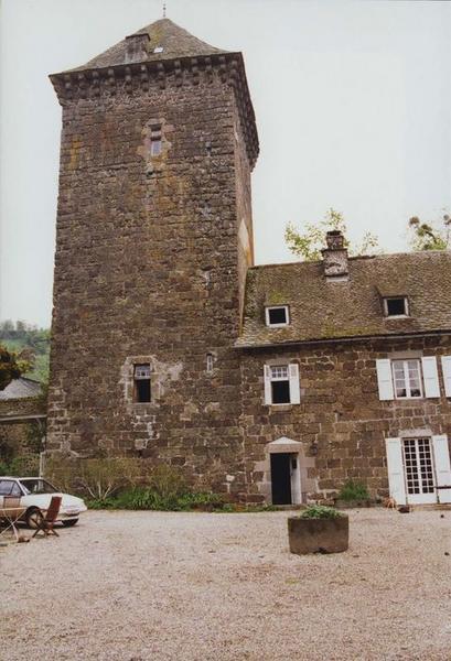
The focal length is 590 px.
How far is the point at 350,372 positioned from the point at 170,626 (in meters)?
12.8

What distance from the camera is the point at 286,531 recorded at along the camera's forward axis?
12.2 metres

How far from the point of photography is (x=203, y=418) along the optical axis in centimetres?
1803

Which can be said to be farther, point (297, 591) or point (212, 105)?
point (212, 105)

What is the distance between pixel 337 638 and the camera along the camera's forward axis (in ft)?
17.5

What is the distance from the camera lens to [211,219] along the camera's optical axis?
19703 mm

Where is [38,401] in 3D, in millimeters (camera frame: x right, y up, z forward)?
(-7185, -2726, 22469)

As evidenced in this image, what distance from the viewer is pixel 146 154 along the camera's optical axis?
20625 millimetres

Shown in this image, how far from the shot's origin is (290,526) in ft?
31.4

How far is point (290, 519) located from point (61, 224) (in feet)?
48.2

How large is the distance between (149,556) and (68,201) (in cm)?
1450

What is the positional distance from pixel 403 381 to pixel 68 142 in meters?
14.3

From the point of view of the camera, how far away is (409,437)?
1717 cm

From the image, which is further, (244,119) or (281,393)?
(244,119)

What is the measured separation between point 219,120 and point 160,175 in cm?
283

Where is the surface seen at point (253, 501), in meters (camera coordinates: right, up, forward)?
(0.81, -5.03, 17.20)

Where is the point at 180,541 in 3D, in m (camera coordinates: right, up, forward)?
(-0.87, -4.06, 11.26)

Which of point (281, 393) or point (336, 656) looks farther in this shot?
point (281, 393)

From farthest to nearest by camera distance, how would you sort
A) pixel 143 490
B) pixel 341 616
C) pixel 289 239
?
pixel 289 239 → pixel 143 490 → pixel 341 616

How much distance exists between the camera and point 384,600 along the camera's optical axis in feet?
21.5

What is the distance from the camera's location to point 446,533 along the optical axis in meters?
11.2

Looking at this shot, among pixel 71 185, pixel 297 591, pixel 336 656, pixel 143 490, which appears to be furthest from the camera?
pixel 71 185

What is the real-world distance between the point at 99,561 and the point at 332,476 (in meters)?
9.20
